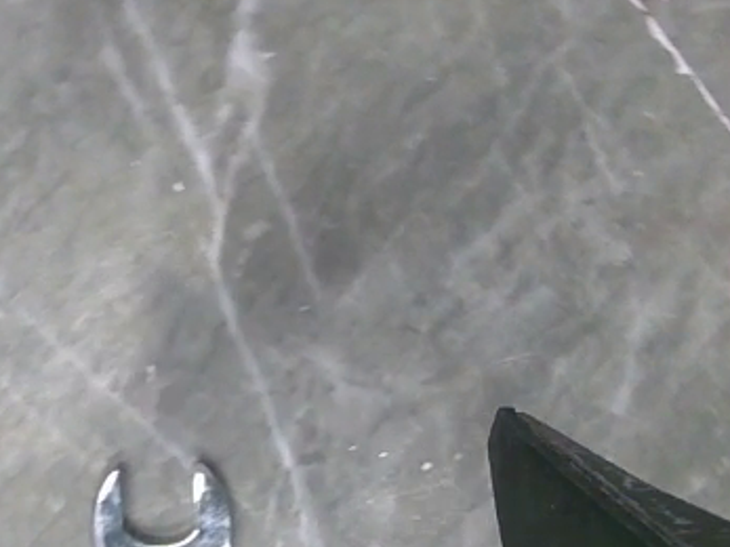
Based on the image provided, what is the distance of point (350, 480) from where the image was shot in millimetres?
309

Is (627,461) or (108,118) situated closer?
(108,118)

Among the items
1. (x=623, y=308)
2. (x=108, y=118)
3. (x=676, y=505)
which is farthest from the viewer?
(x=623, y=308)

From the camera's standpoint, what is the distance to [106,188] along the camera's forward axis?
0.971 ft

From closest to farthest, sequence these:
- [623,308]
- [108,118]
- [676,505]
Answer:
[676,505] < [108,118] < [623,308]

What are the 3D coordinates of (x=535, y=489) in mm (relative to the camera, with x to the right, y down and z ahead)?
(23, 30, 127)

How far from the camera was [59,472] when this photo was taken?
0.975 ft

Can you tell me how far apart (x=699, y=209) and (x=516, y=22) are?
3.45 inches

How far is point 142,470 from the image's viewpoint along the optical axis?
0.300 meters

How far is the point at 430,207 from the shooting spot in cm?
30.8

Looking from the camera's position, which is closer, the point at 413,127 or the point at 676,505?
the point at 676,505

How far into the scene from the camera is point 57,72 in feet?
0.961

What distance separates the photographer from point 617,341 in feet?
1.041

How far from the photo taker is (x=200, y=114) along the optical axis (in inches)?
11.76

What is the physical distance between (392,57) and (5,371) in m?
0.166

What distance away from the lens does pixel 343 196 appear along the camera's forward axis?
30.5cm

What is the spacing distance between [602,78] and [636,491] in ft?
0.753

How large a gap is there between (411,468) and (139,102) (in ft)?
0.502

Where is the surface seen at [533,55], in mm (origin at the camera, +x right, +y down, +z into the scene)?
(54, -71, 311)

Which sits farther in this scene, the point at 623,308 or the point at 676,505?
the point at 623,308

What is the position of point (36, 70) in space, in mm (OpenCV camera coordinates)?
(-108, -67, 292)

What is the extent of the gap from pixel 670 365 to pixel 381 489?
0.350 ft

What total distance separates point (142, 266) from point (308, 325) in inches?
2.32
